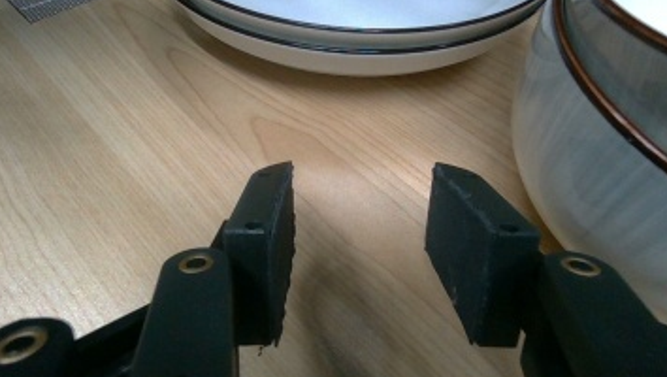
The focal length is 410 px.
- depth from camera for pixel (302,206)
- 13.4cm.
- Point to a white plate. If something is missing from the image, reply "n/a".
- (366,0)
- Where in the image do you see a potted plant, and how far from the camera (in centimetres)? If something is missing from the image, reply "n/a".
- n/a
- Need depth of pixel (596,0) from the camera.
- 7.2cm.
- Give a pixel on a bowl, and its distance along the optical axis in centimetres. If something is missing from the image, reply "n/a".
- (639,123), 6.8cm
